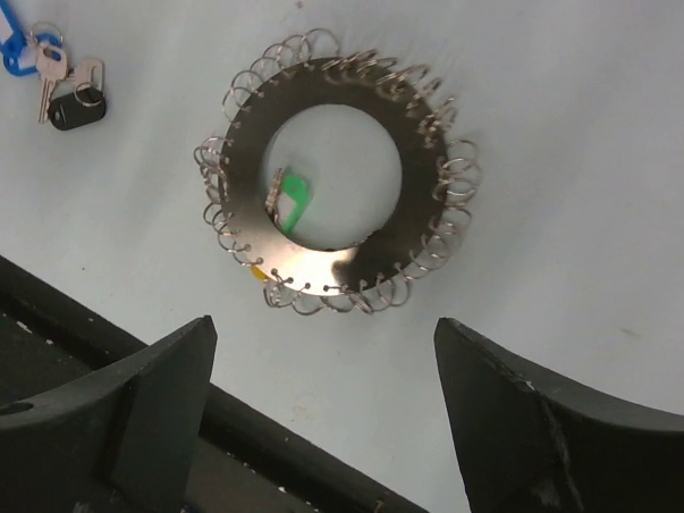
If the gripper and the small silvery key @ (52, 68) were listed in the camera's left-to-right order, would the small silvery key @ (52, 68) come first?
Yes

Coming at the small silvery key @ (52, 68) from the side nearest the gripper: is that from the left or right in the image?
Right

Cropping in from just one edge, from which edge, bottom or top, would the blue tag @ (9, 33) survive longer than the black tag @ (72, 110)?
Bottom

